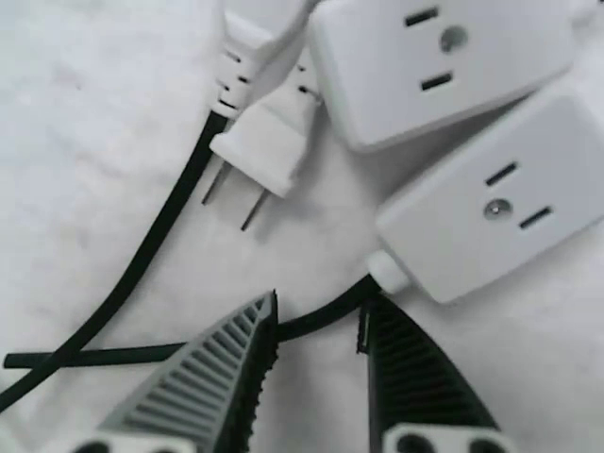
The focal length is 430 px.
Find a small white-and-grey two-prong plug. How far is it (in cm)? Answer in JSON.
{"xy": [265, 145], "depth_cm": 10.5}
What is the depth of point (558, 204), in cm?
8.9
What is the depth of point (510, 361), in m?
0.122
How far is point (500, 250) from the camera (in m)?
0.094
